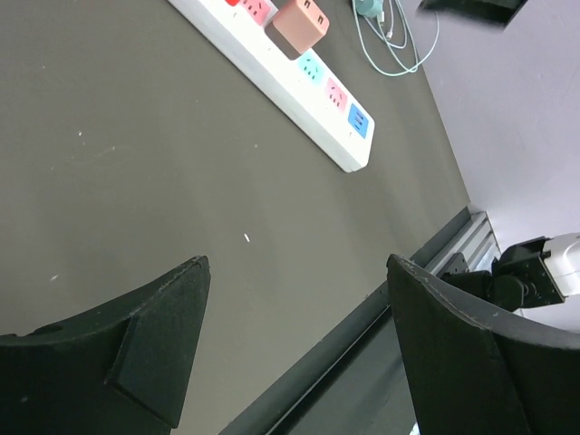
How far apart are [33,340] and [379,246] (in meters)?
0.413

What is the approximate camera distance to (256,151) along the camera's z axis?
0.333 meters

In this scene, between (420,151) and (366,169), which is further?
(420,151)

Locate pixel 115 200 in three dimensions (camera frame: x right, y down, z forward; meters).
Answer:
(-0.120, -0.012, 0.235)

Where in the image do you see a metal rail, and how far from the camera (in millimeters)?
[471, 246], 659 millimeters

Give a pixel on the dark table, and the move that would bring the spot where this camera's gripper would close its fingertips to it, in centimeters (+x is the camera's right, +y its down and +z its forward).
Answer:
(137, 163), offset (-11.3, -5.8, 10.2)

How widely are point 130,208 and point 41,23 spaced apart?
0.430 feet

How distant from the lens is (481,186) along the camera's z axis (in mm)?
741

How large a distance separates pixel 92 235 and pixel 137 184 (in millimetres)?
47

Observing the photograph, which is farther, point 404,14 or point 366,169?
point 404,14

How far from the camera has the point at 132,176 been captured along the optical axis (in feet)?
0.808

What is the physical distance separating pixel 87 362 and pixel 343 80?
0.469 metres

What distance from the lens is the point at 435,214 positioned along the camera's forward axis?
0.583 m

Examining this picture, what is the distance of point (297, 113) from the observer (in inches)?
14.36

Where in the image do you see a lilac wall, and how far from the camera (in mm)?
(526, 119), 656 mm

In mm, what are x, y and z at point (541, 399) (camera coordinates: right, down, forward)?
(40, 29, 57)

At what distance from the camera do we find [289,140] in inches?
14.55

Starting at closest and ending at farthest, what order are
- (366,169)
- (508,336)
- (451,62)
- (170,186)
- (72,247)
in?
(508,336) → (72,247) → (170,186) → (366,169) → (451,62)

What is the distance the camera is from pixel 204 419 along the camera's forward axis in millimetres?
245

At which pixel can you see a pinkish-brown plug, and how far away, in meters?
(301, 25), 0.317 meters

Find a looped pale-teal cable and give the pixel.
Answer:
[394, 41]

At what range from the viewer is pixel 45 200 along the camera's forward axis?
0.680ft

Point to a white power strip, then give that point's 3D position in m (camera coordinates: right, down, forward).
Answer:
(319, 109), at (0.026, -0.113, 0.368)
